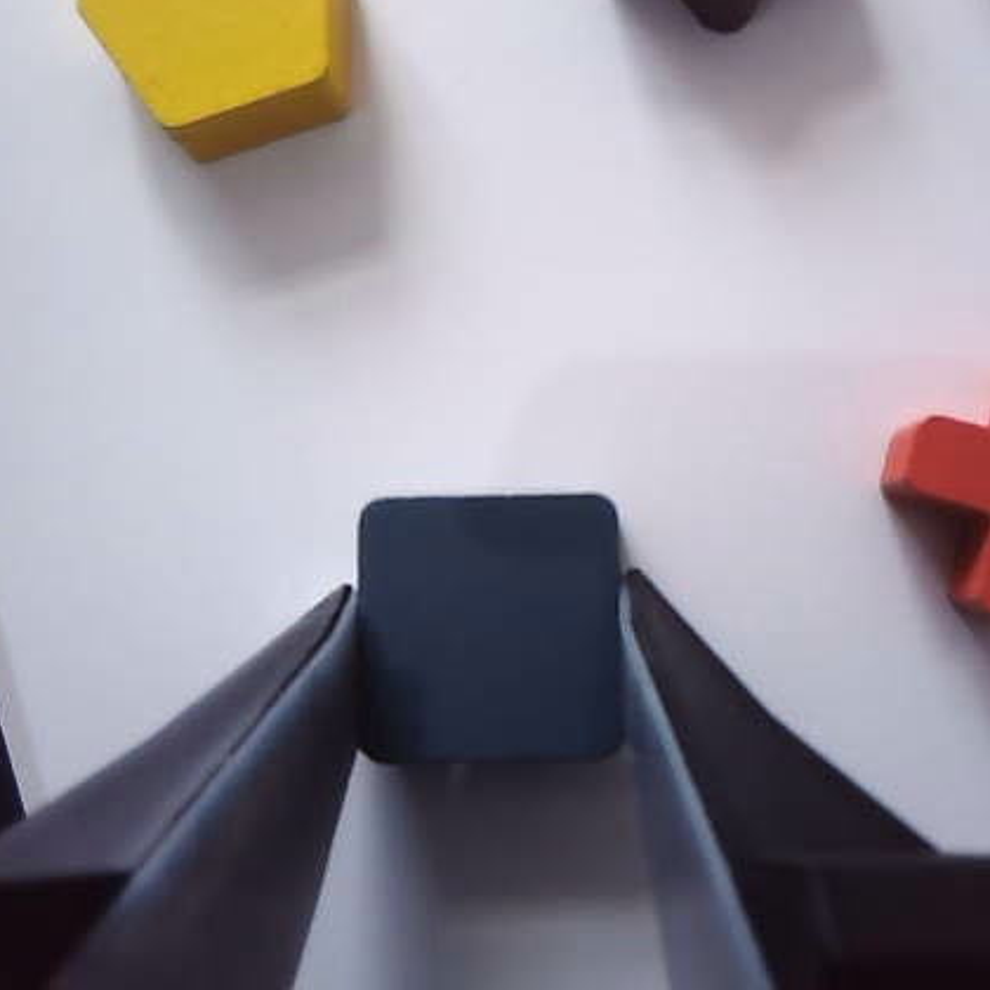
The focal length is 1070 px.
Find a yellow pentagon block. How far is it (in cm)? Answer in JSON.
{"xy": [218, 5], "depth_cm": 14.2}
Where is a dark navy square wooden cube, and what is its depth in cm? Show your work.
Pixel: (484, 595)
Edge pixels: (487, 499), (492, 761)
Size in the image = sqrt((492 - 487)**2 + (761 - 499)**2) = 262 px
Real size ~ 2.9 cm
Depth = focal length * real size / size in the image = 1070 * 2.9 / 262 = 11.8 cm
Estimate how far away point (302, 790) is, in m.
0.10
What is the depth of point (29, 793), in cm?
19.4
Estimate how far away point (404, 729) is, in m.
0.12
